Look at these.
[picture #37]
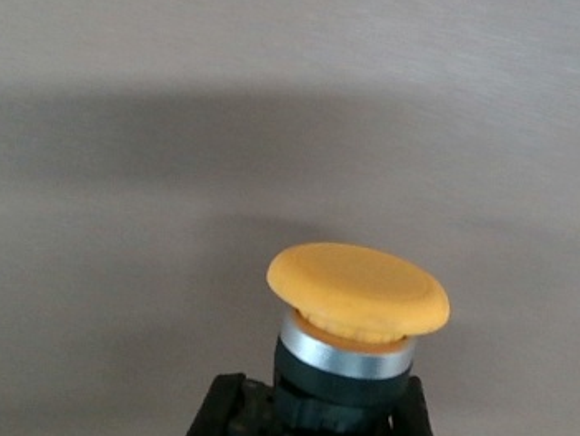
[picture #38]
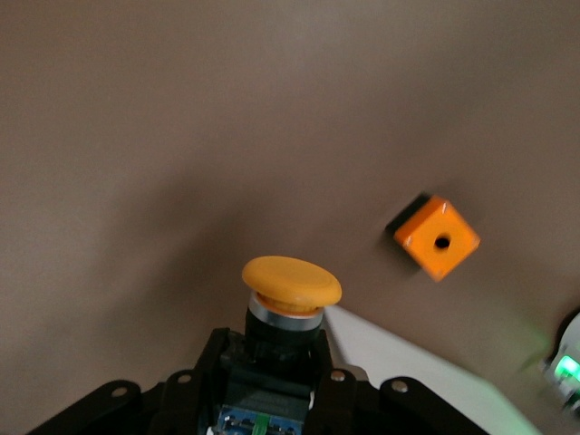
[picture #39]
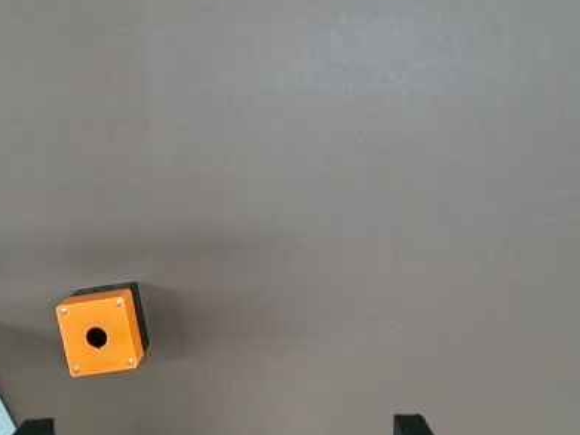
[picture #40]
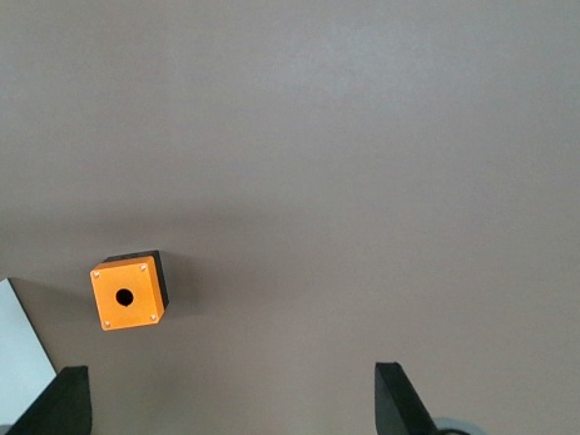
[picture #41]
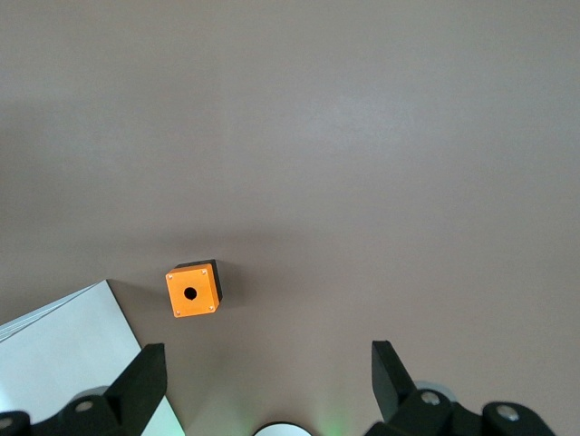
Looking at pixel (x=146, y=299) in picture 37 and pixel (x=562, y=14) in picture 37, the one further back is pixel (x=146, y=299) in picture 37.
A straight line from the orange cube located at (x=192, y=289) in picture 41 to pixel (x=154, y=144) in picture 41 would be 10 inches long.
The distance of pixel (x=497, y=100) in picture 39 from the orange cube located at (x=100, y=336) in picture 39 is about 19 inches.
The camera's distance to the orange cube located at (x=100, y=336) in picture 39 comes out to 23 inches.
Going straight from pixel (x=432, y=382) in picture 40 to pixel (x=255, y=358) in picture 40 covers 10 inches.
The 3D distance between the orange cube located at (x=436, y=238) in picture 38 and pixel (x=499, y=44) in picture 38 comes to 10 inches.
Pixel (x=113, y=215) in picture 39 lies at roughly 24 inches from the camera.
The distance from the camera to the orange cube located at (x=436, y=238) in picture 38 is 17 inches.
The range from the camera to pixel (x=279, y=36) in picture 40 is 23 inches.
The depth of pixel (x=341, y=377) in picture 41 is 26 inches.
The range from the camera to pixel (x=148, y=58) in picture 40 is 23 inches.
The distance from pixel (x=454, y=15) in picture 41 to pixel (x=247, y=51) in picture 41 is 14 inches.
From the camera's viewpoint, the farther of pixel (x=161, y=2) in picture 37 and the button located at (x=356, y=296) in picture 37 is pixel (x=161, y=2) in picture 37.
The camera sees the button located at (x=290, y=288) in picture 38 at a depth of 5 inches.
